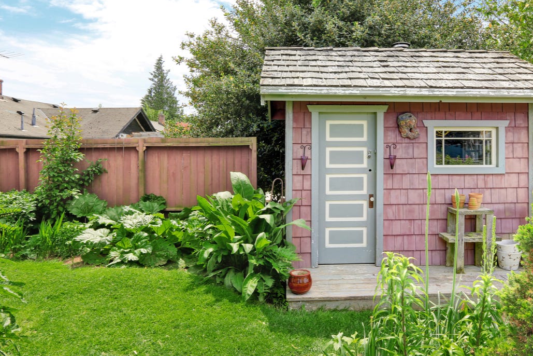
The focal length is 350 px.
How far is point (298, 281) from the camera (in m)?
3.820
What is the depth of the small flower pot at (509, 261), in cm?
459.8
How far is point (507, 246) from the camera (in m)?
4.598
